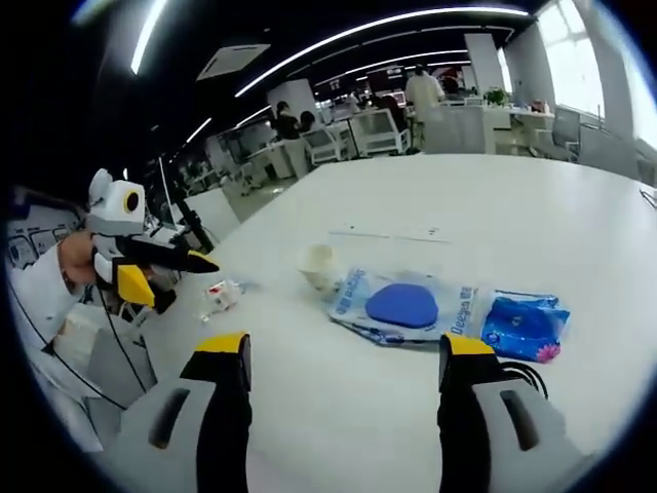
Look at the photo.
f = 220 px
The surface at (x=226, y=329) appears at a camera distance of 14.8 inches.
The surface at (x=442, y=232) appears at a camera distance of 16.9 inches.
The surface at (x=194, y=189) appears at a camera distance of 170.4 inches.
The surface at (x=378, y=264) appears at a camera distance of 16.3 inches.
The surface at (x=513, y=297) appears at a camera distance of 9.8 inches.
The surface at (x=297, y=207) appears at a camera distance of 30.6 inches.
